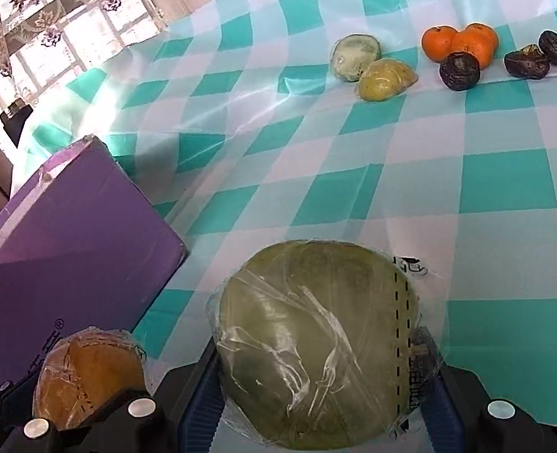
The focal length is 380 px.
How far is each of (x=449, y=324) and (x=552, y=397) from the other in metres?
0.058

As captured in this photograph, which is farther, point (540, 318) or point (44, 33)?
point (44, 33)

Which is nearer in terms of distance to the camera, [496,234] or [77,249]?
[496,234]

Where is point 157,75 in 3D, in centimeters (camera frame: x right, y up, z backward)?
(-18.7, 22.7, -51.7)

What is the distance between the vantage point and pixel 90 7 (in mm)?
996

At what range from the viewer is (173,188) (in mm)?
429

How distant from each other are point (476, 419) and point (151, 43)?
65.9 cm

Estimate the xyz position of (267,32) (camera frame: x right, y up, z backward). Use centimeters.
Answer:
(-2.2, 27.8, -48.8)

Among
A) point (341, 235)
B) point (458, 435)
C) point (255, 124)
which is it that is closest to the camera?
point (458, 435)

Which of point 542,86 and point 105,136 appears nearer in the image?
point 542,86

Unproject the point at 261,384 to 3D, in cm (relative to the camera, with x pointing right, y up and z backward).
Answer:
(-0.5, -4.2, -9.3)

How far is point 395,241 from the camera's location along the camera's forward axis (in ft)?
0.659

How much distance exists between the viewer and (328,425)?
87 mm

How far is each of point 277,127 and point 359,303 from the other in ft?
1.131

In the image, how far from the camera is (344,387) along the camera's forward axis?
0.087 metres

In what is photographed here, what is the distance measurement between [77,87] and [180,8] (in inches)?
33.16

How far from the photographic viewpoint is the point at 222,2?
50.8 cm

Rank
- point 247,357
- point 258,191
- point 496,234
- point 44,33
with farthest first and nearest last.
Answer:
1. point 44,33
2. point 258,191
3. point 496,234
4. point 247,357

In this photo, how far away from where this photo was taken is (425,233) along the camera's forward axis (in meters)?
0.195

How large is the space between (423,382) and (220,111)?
16.30 inches

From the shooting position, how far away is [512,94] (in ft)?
0.812

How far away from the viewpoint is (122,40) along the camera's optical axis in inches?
48.11

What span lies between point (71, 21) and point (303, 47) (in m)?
0.997
